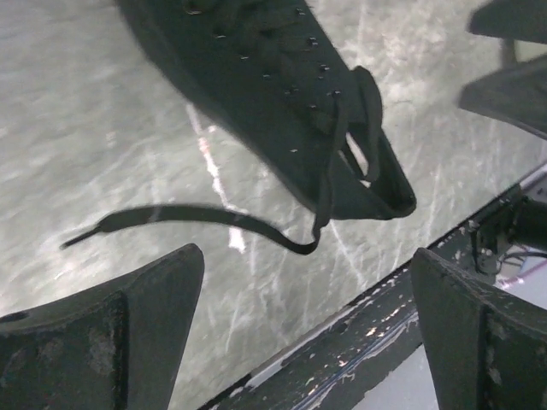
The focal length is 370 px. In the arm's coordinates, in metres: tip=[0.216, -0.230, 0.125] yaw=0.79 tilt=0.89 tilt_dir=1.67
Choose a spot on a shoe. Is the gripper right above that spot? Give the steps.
Shoe: pixel (275, 94)
Going straight down, the gripper lands at: (198, 197)
Error right in the image ≈ 0.034 m
Error up in the image ≈ 0.066 m
Image right, in the arm's axes = (cos(yaw), sin(yaw)) = (cos(0.79), sin(0.79)) = (0.704, 0.710)
Image up, in the arm's axes = (-sin(yaw), cos(yaw)) = (-0.710, 0.704)
Move = error right × image right + error up × image up = 0.034 × (0.704, 0.710) + 0.066 × (-0.710, 0.704) = (-0.023, 0.071) m
New position = tip + move = (0.216, -0.230) + (-0.023, 0.071) = (0.193, -0.159) m
Distance to move = √((-0.023)² + 0.071²) = 0.075 m
Lined up (within 0.02 m)? 0.075 ≥ 0.02, so no
